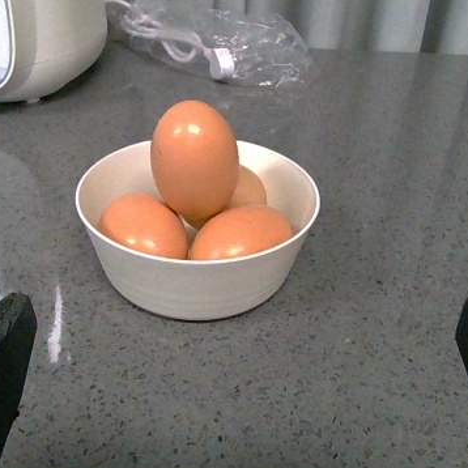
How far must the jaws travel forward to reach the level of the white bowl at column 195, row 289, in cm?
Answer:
9.4
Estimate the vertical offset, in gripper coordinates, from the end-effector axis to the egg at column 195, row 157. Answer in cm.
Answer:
down by 3.4
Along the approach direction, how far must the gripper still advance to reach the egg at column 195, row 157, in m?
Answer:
0.136
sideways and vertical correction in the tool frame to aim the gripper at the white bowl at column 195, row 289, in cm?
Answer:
left by 0.8, down by 7.5
